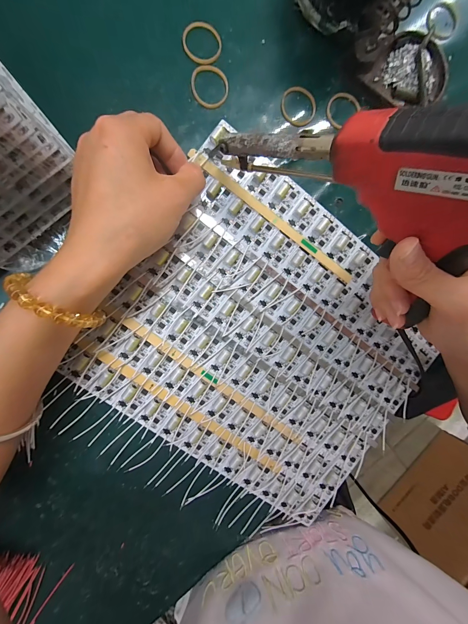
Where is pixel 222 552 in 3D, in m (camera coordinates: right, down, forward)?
(-0.011, 0.228, 0.238)

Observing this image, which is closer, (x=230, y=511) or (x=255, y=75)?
(x=255, y=75)

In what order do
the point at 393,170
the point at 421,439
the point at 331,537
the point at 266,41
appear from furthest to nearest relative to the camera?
the point at 421,439 → the point at 331,537 → the point at 266,41 → the point at 393,170

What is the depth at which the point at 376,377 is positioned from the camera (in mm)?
239

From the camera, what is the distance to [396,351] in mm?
240

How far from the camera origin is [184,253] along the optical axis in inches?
8.24

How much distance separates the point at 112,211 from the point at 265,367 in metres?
0.167

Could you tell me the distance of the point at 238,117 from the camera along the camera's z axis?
0.683 feet

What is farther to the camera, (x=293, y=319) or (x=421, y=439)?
(x=421, y=439)

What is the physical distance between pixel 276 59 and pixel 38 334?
10.78 inches

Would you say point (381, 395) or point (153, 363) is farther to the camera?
point (381, 395)

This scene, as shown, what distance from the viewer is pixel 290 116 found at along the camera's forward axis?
214mm

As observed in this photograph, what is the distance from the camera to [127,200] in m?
0.137

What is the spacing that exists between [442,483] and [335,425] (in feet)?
3.449

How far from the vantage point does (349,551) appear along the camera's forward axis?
0.214 metres

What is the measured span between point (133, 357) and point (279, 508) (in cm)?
19.9

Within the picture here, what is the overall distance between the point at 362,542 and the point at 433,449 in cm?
104.8

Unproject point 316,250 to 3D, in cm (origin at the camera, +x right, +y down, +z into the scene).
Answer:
(7.2, -5.4, 22.1)

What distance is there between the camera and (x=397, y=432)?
1.037 m

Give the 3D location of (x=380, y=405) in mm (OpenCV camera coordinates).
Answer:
(140, 90, 242)

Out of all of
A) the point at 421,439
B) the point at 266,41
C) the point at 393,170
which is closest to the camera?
the point at 393,170

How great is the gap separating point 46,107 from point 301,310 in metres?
0.248

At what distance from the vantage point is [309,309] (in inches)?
8.86
